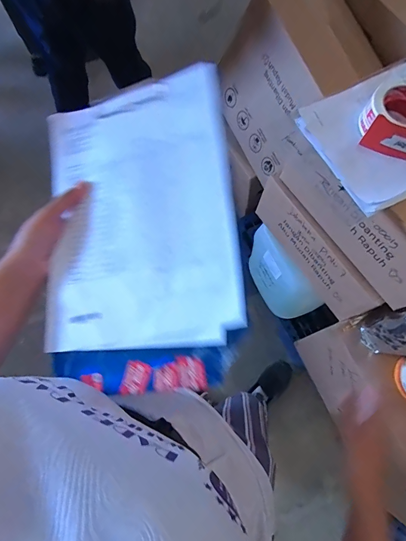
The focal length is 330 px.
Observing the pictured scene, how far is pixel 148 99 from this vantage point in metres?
0.390

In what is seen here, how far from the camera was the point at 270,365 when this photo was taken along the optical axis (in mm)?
1344

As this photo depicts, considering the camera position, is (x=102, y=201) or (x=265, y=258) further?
(x=265, y=258)

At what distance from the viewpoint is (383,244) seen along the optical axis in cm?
58.3

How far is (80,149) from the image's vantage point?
0.411 meters

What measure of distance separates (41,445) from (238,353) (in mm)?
1233

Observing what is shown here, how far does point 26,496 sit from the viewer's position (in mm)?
170

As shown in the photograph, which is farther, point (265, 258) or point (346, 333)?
point (265, 258)

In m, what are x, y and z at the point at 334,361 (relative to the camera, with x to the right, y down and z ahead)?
(0.358, 0.247, 0.897)

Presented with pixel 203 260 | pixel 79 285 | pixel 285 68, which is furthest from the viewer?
pixel 285 68

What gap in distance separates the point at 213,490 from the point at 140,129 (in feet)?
1.178

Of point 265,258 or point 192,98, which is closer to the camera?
point 192,98

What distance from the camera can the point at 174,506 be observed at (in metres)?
0.180

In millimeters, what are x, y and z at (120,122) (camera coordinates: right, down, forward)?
(-99, -177, 397)

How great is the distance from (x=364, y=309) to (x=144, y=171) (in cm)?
58.6

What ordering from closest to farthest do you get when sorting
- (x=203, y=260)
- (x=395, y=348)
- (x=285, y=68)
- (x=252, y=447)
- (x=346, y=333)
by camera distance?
1. (x=203, y=260)
2. (x=252, y=447)
3. (x=395, y=348)
4. (x=346, y=333)
5. (x=285, y=68)

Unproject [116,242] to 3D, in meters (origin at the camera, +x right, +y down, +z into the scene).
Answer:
(-0.095, -0.031, 0.364)

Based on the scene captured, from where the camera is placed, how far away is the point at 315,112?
56.5 centimetres

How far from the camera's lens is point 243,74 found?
42.72 inches

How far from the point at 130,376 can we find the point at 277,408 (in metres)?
1.130

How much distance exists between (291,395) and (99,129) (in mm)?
1197

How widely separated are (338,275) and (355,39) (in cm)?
88.8

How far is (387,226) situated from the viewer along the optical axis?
557 millimetres
